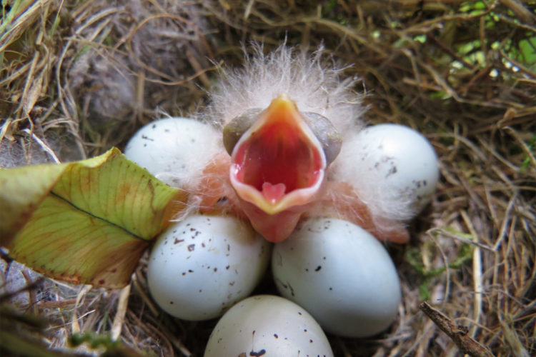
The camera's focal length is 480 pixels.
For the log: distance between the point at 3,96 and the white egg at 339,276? 0.050 m.
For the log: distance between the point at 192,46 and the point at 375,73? 0.032 m.
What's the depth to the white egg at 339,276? 0.060 m.
